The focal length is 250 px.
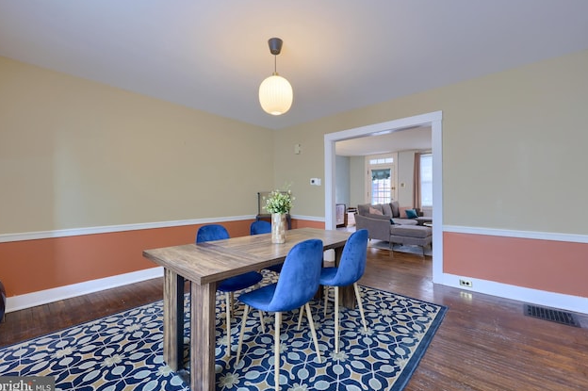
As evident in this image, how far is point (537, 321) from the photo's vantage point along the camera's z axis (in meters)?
2.34

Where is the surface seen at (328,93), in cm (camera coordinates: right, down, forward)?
(47, -140, 342)

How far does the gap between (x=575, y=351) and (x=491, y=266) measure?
3.67 ft

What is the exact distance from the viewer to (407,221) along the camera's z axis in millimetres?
6279

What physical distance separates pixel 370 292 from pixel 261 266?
198cm

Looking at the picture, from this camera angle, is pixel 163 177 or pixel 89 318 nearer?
pixel 89 318

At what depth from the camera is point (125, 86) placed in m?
3.18

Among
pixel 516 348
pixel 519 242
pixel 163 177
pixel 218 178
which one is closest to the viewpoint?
pixel 516 348

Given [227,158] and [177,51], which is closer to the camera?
[177,51]

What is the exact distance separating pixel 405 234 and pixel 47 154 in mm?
5674

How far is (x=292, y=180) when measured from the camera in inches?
195

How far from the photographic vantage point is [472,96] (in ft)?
9.91

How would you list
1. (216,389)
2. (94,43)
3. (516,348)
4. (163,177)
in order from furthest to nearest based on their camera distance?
(163,177) > (94,43) > (516,348) > (216,389)

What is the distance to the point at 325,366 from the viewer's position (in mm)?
1762

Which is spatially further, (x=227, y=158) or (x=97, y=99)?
(x=227, y=158)

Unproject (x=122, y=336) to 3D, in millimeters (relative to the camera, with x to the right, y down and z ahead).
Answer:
(-1488, 1222, 2110)

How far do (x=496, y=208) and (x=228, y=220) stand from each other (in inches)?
152

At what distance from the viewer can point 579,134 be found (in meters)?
2.48

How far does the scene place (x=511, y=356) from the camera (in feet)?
6.08

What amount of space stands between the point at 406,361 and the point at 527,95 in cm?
300

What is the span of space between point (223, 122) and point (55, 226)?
8.89 ft

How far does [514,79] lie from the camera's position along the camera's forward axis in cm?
278

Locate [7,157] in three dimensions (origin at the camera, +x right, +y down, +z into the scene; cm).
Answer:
(-297, -39, 252)
